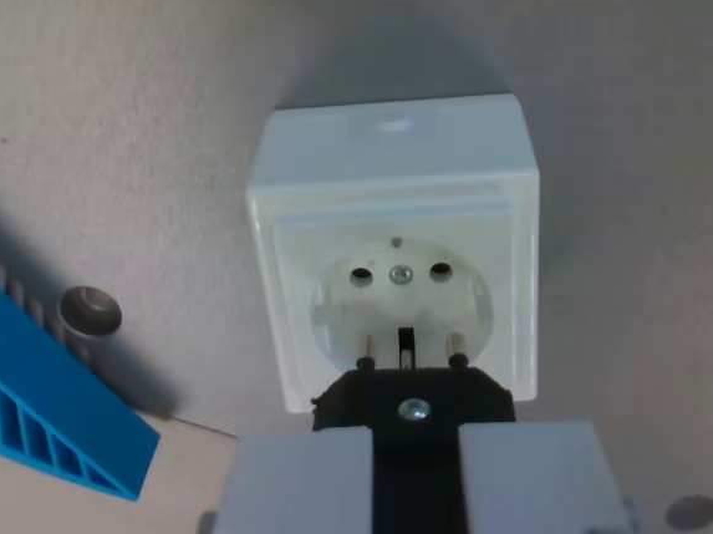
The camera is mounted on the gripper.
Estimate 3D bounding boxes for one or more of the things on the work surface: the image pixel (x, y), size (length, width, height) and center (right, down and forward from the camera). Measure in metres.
- white power socket: [371, 224], [0.060, 0.058, 0.050], [0.011, -0.006, 0.185] m

